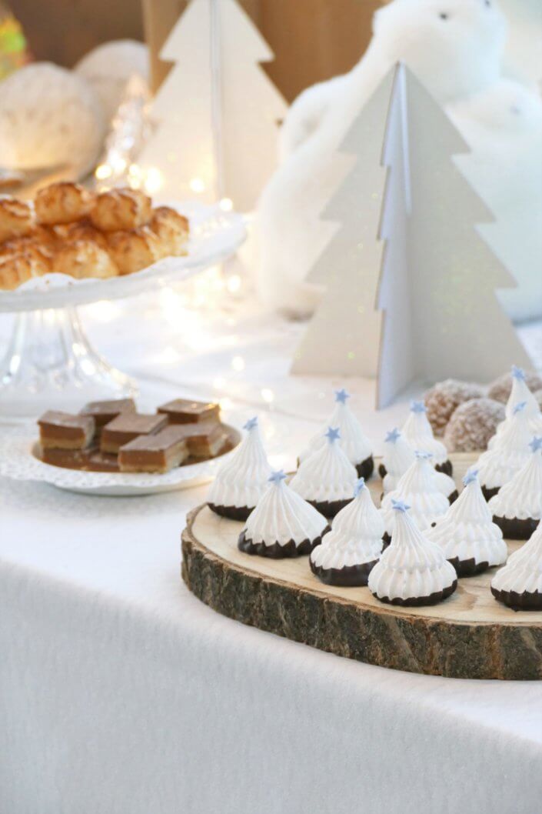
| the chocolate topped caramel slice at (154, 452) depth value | 105.0 cm |
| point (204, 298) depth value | 162.4 cm |
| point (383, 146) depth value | 126.0 cm |
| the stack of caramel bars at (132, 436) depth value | 108.1 cm |
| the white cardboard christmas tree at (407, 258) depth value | 129.8 cm |
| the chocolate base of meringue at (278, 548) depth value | 90.4 cm |
